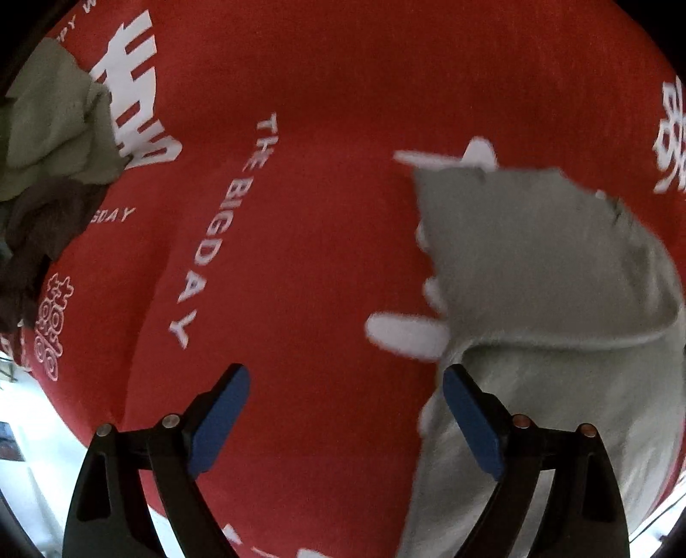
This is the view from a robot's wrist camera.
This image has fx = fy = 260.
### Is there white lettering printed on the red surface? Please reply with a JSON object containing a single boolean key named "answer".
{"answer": true}

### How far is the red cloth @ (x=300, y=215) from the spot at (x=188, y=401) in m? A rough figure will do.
0.19m

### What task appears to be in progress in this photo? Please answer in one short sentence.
The gripper appears to be folding or arranging a garment.

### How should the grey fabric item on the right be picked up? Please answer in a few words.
Gently, pinching one edge.

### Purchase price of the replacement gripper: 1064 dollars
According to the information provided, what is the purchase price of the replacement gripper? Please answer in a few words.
1064 dollars

